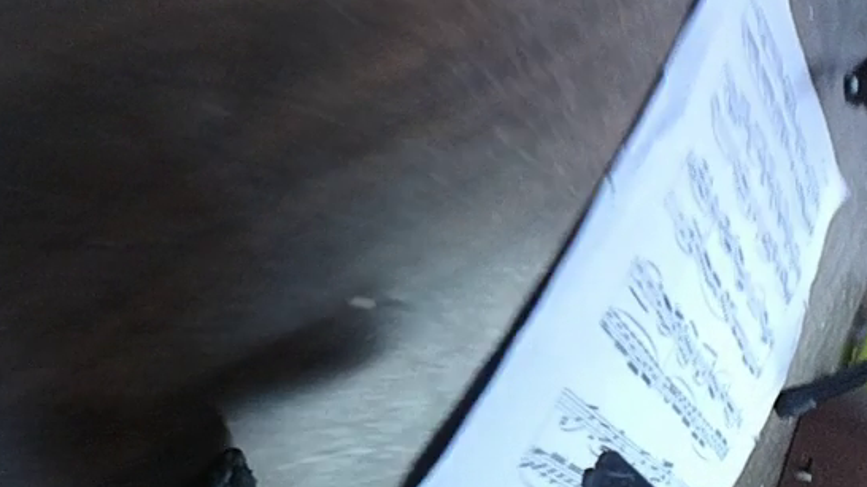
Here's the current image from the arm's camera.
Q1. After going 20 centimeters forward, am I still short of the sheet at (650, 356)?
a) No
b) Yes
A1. a

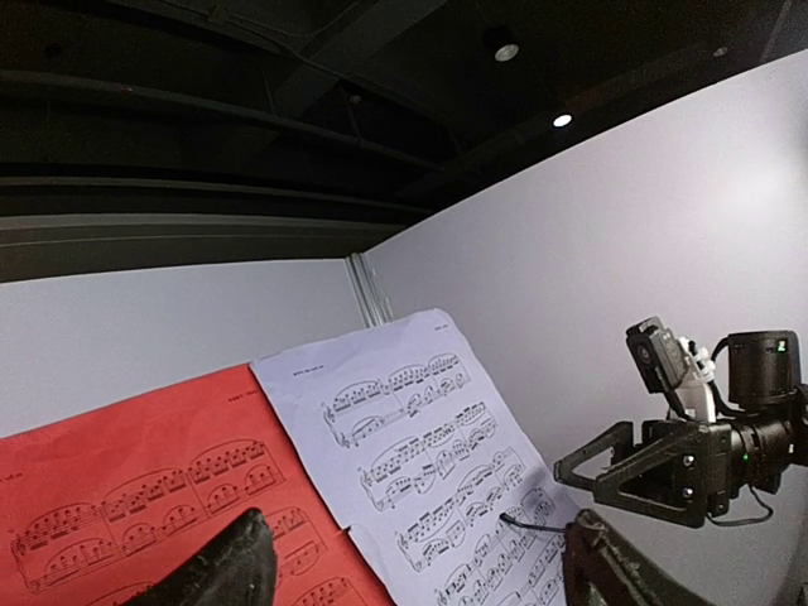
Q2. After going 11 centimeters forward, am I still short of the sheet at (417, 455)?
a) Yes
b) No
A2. a

